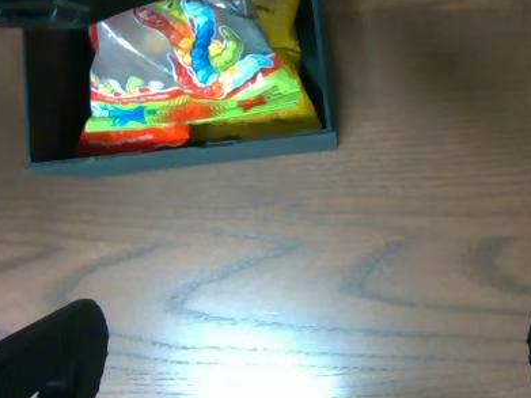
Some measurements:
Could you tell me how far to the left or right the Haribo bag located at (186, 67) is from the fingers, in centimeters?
7.7 cm to the left
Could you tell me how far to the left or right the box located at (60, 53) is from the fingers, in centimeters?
18.7 cm to the left
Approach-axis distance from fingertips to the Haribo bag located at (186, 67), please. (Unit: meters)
Approx. 0.192 m
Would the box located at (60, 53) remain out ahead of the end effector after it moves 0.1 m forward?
Yes
